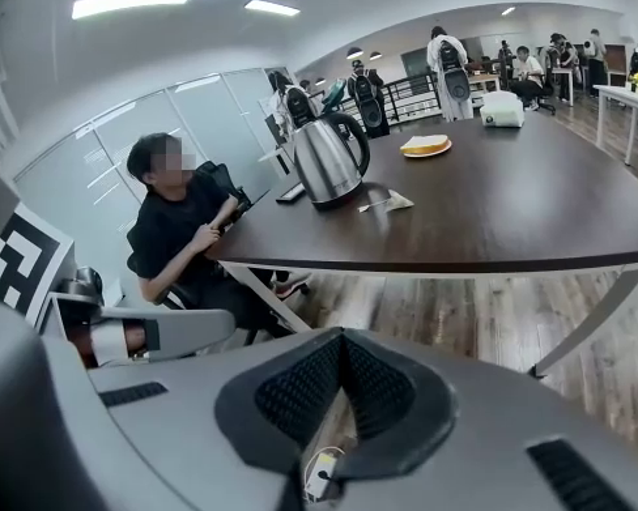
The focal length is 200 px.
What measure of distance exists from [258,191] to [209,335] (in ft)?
11.05

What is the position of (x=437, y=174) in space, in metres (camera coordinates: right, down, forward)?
(0.252, -0.173, 0.355)

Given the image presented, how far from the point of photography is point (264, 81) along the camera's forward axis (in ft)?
9.93

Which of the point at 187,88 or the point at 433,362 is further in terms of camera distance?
the point at 187,88

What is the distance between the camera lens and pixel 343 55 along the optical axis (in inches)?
110.39

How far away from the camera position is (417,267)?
25.0 cm

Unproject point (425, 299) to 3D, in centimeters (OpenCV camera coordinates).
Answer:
(57.0, 25.1, 96.7)

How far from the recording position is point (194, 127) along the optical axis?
7.595 feet

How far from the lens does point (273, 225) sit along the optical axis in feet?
1.82

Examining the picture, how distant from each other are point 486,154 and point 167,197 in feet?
3.61

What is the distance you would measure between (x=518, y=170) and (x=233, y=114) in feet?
12.32

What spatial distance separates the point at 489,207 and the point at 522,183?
9.4 cm

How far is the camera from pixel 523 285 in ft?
2.27

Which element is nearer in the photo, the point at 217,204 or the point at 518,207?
the point at 518,207

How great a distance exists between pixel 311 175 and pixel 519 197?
0.41 metres

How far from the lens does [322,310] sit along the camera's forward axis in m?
1.28

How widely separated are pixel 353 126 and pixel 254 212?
0.48 metres

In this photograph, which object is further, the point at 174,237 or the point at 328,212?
the point at 174,237

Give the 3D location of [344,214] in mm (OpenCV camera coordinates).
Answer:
(54, -88, 418)

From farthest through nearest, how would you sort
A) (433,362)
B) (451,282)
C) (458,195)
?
(451,282), (458,195), (433,362)

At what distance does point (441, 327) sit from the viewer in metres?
0.83

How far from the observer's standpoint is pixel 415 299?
3.290 ft

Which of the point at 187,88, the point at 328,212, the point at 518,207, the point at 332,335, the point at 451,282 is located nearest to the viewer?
the point at 332,335
